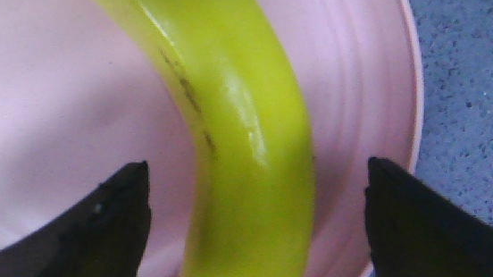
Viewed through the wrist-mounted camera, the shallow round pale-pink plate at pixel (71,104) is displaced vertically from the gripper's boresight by 0.5 inches up.
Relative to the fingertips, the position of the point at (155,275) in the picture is lower.
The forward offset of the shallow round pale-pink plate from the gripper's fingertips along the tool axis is 1.6 inches.
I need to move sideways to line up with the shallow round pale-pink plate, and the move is 2.4 inches to the left.
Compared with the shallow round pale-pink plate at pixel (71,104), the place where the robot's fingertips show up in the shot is lower.
